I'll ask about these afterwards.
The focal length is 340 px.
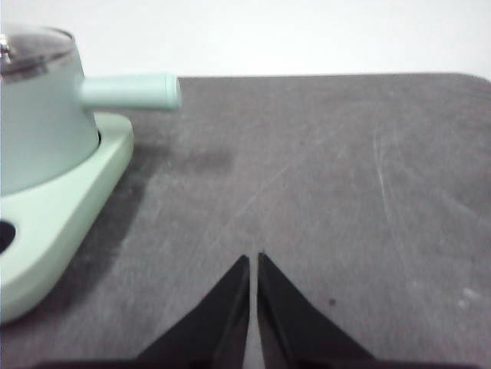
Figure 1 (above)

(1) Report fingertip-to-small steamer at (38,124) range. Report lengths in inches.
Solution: Estimated at 8.7 in.
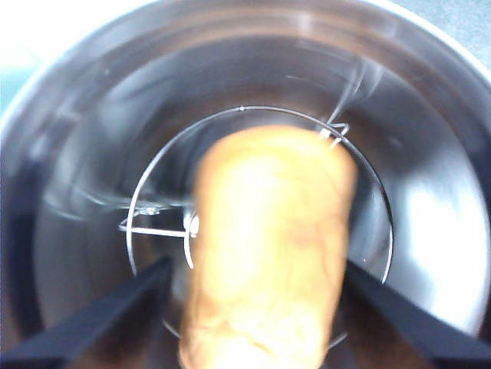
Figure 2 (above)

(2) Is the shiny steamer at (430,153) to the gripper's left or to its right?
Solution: My answer: right.
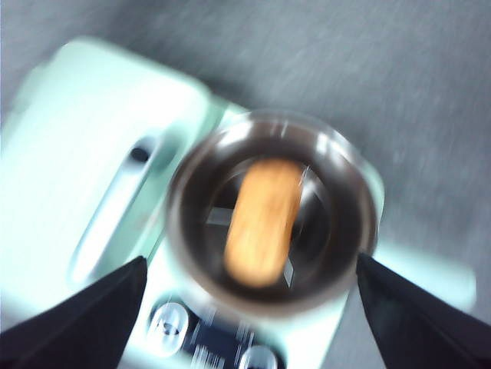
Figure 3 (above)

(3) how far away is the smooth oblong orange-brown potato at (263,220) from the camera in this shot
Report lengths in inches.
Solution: The depth is 9.6 in.
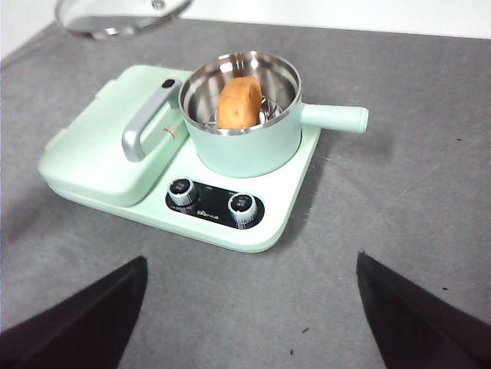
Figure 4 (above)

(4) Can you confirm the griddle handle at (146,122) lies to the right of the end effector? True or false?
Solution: false
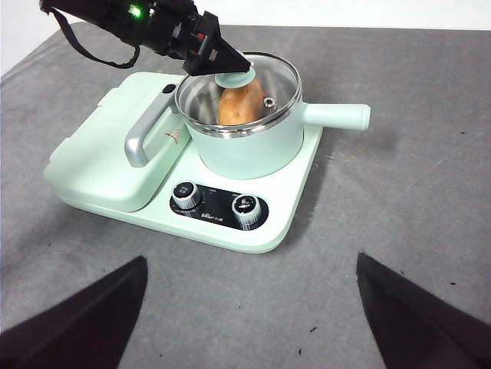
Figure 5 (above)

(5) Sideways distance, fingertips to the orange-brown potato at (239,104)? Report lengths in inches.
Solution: It's 0.6 in to the left.
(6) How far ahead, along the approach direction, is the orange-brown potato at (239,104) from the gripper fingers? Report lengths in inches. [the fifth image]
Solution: 12.9 in forward.
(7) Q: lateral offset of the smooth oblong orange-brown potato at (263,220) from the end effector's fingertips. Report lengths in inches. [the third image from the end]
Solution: Estimate: 0.3 in to the right.
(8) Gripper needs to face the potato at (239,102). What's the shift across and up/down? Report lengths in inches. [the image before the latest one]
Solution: Move 0.6 in to the left and 0.5 in up.
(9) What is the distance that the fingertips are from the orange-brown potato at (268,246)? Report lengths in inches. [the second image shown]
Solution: approx 1.4 in
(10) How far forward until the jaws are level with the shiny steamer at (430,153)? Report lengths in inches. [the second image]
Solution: 0.8 in along the approach axis.
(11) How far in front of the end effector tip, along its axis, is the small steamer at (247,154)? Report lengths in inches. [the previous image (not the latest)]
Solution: About 11.7 in.
